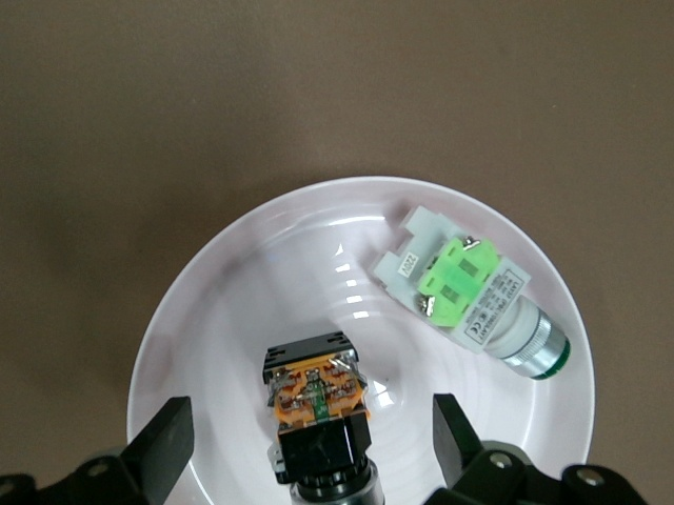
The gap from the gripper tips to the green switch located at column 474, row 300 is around 7.5 cm.
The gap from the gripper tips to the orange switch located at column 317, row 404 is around 2.2 cm.
